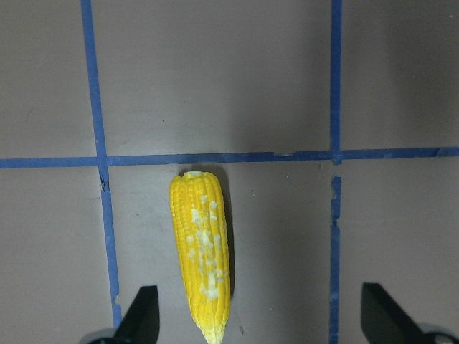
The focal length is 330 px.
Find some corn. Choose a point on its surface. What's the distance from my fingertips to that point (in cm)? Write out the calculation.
Where the fingertips would meet: pixel (257, 292), depth: about 16.0 cm
Corn: pixel (195, 193), depth: about 30.0 cm
Ahead = object depth - fingertip depth = 30.0 - 16.0 = 14.0 cm
Right of the fingertips: about -4.5 cm
Down from the fingertips: about -3.9 cm
Total distance = sqrt(ahead^2 + right^2 + down^2) = sqrt(14.0^2 + (-4.5)^2 + (-3.9)^2) = 15.2 cm
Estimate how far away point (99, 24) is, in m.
0.316
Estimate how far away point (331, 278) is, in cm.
36.2
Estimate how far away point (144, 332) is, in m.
0.123
